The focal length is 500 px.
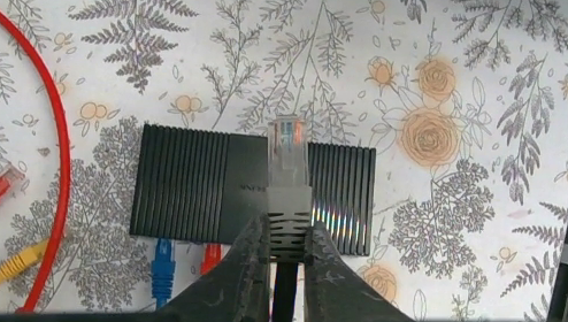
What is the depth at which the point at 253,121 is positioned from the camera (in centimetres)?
32.5

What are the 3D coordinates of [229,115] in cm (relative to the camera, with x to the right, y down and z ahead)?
(-3.5, -2.9, 32.4)

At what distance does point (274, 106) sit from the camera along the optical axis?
32.7 centimetres

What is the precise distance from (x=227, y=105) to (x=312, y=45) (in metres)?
0.07

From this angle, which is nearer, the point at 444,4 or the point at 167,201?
the point at 167,201

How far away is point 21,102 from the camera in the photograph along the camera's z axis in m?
0.32

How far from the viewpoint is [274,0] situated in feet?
1.12

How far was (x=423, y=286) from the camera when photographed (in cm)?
31.4

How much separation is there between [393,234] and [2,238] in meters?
0.24

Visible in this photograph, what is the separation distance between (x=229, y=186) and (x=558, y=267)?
0.736 ft

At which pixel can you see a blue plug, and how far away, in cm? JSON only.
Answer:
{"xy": [162, 268], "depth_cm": 28.8}

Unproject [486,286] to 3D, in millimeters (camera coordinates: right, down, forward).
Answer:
(132, 82, 317)

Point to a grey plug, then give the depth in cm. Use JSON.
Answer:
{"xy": [289, 176], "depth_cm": 14.5}

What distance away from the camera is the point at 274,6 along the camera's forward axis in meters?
0.34

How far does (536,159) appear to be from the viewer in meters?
0.34

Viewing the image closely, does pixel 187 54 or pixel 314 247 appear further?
pixel 187 54

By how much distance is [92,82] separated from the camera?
0.32 m

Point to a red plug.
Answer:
(208, 257)

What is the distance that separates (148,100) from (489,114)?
22.9 centimetres

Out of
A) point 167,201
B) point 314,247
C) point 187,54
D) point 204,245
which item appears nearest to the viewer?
point 314,247
